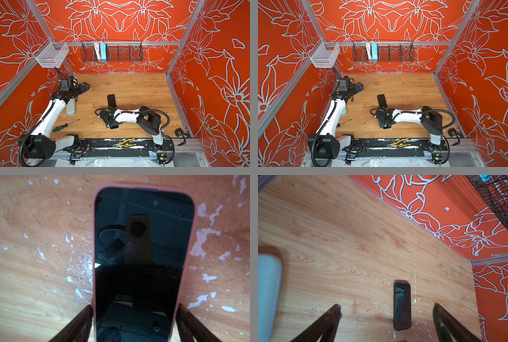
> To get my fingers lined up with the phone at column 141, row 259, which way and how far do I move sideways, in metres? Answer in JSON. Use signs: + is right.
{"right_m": 0.005}
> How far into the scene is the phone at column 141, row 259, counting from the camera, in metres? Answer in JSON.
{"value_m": 0.084}
